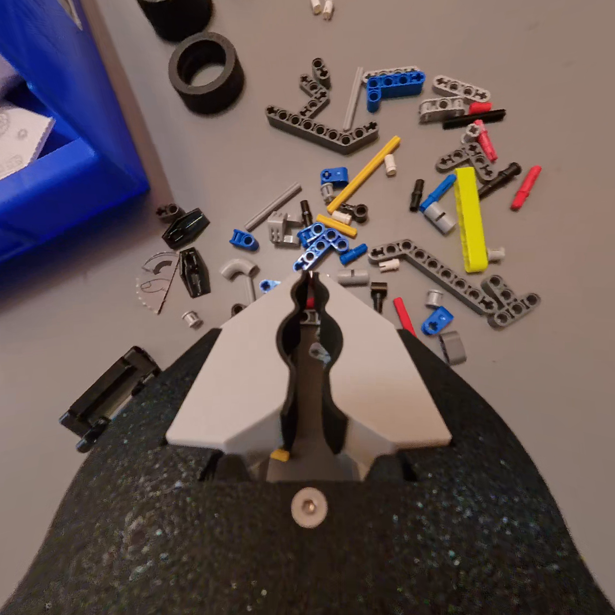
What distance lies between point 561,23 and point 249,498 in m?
0.264

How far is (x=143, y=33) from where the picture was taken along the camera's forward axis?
0.650 feet

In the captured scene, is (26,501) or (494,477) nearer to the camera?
(494,477)

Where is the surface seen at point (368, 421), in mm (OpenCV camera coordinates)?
(14, 26, 68)

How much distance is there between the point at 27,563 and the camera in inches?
6.42

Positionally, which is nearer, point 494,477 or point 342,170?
point 494,477

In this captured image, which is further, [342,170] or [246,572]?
[342,170]

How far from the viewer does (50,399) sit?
174 millimetres

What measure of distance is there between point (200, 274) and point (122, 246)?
5.6cm

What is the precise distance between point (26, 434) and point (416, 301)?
0.765 ft

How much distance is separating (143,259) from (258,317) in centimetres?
11.5

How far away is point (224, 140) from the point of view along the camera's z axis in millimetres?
180

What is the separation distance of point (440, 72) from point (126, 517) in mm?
231

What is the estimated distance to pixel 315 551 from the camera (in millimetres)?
45

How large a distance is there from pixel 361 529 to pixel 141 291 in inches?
6.75

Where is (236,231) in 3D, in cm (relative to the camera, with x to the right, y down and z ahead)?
(-4.0, -4.2, 16.4)

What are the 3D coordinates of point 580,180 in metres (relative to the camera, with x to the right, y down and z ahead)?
(0.139, -0.065, 0.147)

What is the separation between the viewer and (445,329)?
0.148 meters

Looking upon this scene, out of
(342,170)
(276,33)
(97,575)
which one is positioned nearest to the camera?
(97,575)

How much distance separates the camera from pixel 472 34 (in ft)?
0.541

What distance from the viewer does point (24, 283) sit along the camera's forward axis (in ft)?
0.612

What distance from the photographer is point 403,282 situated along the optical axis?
154 mm

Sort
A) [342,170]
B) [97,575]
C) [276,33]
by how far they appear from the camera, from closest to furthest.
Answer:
1. [97,575]
2. [342,170]
3. [276,33]
